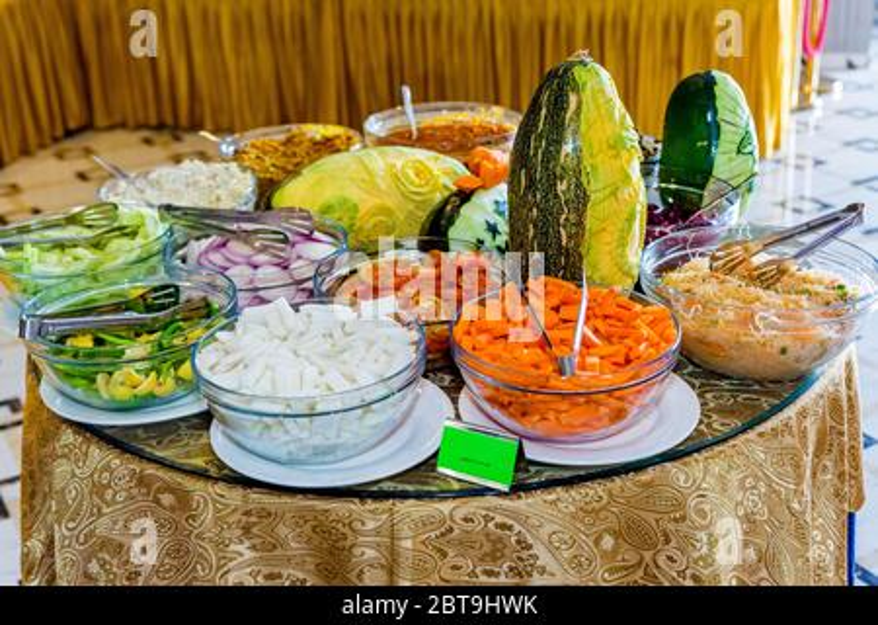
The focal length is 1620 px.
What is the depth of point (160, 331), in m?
1.938
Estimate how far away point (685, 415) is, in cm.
182.3
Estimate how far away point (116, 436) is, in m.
1.842
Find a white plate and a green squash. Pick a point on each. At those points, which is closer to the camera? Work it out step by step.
White plate: pixel (359, 465), depth ≈ 176.3 cm
Green squash: pixel (578, 178), depth ≈ 196.0 cm
Compare the depths: 176.3 < 196.0
Answer: white plate
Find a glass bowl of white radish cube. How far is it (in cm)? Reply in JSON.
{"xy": [311, 377], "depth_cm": 175.1}
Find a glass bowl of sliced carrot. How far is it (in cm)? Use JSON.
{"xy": [533, 368], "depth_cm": 176.3}
